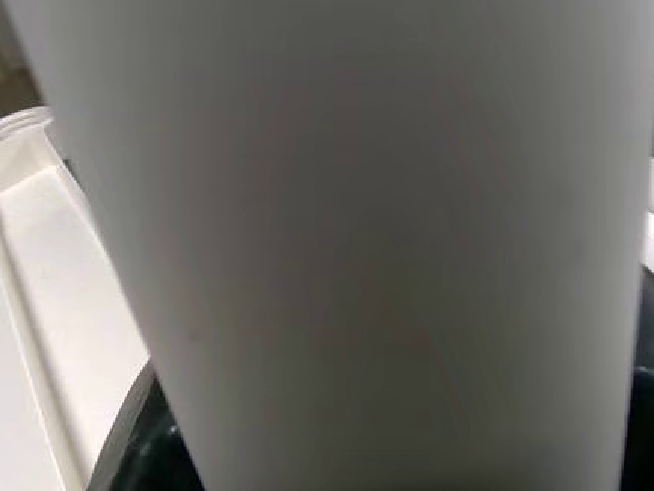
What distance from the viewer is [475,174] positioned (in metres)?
0.05

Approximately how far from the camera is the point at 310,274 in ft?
0.17

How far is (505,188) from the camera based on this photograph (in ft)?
0.16

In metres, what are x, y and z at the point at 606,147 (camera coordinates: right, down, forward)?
(0.026, -0.009, 0.055)

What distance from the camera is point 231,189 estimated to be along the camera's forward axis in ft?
0.16

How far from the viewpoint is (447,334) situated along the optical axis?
0.06 m

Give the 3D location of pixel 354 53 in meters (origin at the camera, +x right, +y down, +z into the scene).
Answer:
(0.002, -0.014, 0.042)

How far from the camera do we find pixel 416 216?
4.9cm

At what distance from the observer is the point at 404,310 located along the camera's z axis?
5.3 cm

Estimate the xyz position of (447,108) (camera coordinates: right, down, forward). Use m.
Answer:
(0.009, -0.010, 0.045)

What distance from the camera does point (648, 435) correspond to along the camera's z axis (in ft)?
0.21

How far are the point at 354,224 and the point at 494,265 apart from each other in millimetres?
13

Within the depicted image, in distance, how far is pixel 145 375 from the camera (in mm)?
69

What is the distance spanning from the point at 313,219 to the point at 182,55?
16mm

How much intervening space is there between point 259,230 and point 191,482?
30 millimetres
